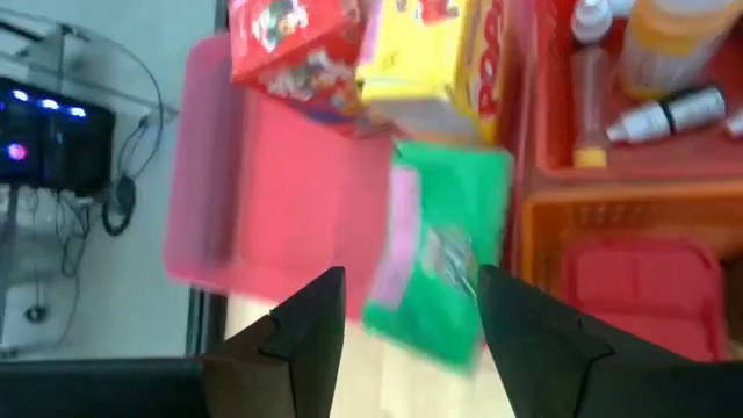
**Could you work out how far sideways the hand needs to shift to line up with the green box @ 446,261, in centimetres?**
right by 1.3 centimetres

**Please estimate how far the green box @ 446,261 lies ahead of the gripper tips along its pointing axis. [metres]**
0.014 metres

